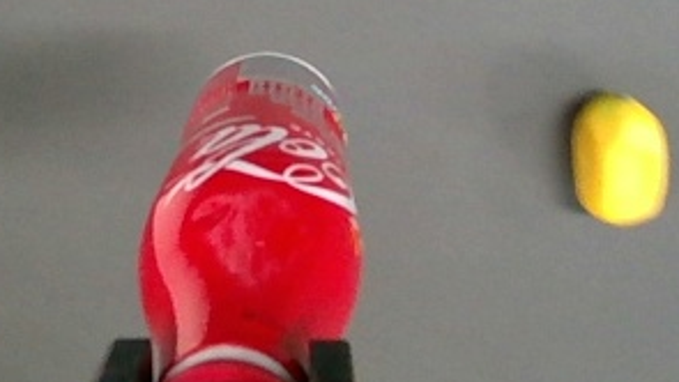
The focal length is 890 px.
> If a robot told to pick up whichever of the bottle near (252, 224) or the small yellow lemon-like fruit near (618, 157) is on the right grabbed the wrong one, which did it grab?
the bottle
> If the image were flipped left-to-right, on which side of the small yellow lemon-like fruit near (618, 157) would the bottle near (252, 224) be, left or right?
right
